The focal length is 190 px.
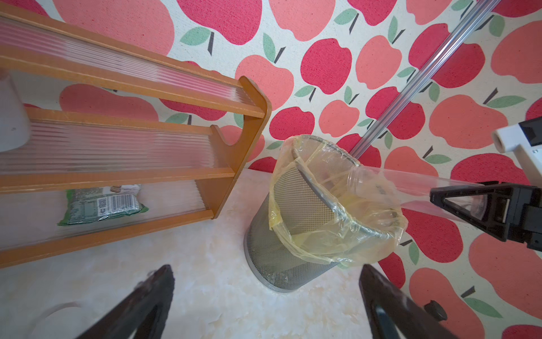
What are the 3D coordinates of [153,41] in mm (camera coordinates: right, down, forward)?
(-243, -249, 405)

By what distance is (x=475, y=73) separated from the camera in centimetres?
58.8

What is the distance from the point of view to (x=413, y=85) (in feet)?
2.331

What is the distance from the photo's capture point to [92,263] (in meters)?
0.308

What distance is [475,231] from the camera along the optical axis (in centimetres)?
53.7

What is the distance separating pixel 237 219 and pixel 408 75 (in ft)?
2.560

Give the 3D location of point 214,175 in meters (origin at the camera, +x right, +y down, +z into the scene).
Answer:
(-0.099, 0.016, 0.354)

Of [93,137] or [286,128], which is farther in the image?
[286,128]

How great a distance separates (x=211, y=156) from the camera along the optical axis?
0.393 meters

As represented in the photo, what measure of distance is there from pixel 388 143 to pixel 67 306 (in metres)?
0.965

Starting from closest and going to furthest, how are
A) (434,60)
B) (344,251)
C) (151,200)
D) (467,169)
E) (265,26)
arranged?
(344,251), (151,200), (265,26), (467,169), (434,60)

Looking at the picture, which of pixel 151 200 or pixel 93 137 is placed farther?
pixel 151 200

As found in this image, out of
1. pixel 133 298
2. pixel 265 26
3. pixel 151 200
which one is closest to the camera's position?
pixel 133 298

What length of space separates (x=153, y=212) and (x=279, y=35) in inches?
19.54

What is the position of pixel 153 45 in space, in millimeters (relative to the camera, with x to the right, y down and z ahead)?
(-245, -244, 408)

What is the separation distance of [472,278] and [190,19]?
0.950 metres

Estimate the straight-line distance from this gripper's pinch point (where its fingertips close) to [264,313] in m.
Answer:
0.364

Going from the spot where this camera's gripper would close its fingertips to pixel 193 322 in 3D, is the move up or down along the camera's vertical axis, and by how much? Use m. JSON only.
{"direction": "down", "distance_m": 0.196}

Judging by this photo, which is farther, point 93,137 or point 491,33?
point 491,33

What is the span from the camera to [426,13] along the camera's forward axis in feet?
1.888

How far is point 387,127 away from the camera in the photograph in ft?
2.588

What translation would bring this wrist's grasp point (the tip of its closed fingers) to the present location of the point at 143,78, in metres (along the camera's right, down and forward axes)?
(-0.141, -0.143, 0.120)

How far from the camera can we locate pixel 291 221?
30.9 cm

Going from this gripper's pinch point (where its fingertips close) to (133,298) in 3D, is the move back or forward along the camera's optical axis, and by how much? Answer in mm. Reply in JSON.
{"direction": "back", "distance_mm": 24}

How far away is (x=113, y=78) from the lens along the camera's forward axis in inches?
7.13

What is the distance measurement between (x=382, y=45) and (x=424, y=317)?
740mm

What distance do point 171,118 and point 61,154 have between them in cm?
28.5
